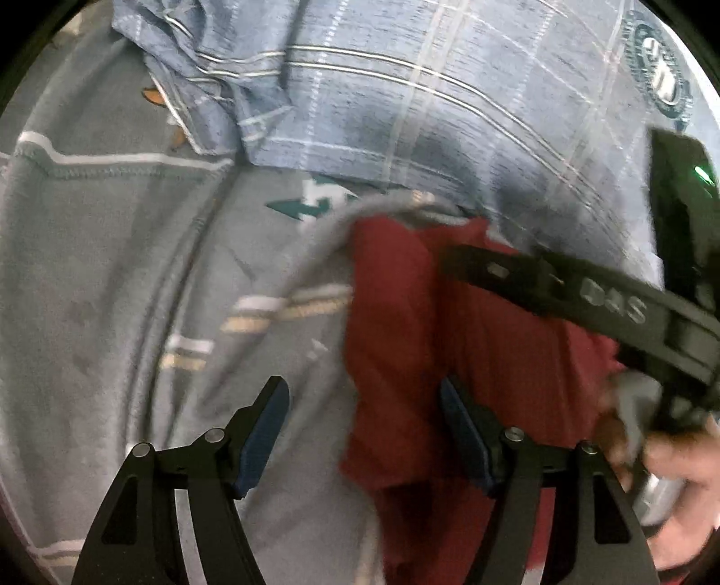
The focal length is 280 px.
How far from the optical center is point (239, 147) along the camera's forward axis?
9.31 inches

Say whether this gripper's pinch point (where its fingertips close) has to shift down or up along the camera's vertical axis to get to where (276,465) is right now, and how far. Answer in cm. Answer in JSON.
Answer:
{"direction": "down", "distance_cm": 4.6}

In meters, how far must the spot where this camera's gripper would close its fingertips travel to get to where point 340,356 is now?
0.041

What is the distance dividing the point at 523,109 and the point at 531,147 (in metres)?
0.043

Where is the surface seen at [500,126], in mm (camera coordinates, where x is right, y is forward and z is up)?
(135, 208, 173)

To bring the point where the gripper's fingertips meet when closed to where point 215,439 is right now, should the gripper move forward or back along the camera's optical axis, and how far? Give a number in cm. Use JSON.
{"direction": "back", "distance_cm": 5.8}

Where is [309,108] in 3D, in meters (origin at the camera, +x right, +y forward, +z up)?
(-0.051, 0.223, 0.193)

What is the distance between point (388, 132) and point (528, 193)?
6.48 inches

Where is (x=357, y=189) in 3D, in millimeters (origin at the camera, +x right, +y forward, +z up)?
(-4, 271, 117)

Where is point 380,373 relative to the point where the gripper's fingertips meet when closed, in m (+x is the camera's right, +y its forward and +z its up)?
(0.009, 0.000, 0.002)

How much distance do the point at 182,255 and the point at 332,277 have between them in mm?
111

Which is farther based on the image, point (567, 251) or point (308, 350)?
point (567, 251)

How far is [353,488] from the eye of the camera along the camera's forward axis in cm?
12.4

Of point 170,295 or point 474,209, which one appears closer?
point 170,295

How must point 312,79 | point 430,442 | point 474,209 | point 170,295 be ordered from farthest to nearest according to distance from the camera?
point 474,209 > point 312,79 > point 170,295 > point 430,442

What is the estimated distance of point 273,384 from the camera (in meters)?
0.106

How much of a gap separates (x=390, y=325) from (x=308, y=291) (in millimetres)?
68

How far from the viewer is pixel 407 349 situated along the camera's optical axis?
0.132 m

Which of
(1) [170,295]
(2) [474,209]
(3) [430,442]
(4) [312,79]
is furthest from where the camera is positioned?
(2) [474,209]

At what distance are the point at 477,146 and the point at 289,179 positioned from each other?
7.52 inches

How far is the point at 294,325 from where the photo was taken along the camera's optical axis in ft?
0.552

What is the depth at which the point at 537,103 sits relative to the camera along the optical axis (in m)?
0.183

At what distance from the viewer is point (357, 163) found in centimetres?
26.4

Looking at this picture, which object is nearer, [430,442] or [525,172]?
[430,442]

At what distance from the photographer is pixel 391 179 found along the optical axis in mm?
274

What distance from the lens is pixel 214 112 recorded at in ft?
0.625

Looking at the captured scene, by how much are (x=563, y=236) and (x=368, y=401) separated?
0.323 m
